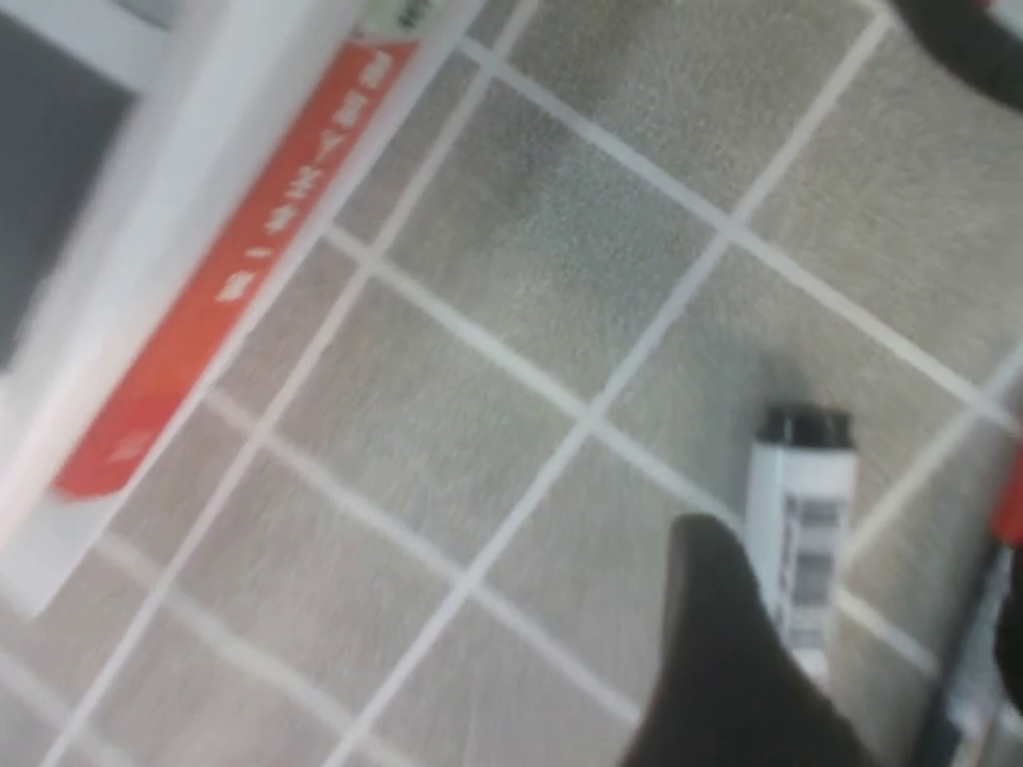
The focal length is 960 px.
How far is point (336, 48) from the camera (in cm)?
15.1
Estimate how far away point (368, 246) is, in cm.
17.6
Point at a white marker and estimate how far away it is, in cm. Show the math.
Pixel: (798, 536)
Edges: (744, 531), (837, 544)
Span in the image = √((837 - 744)² + (544 - 531)²) = 94 px
True span ≈ 1.5 cm
Distance from the camera = focal length · true span / span in the image = 960 · 1.5 / 94 = 15.3 cm
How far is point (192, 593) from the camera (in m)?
0.194
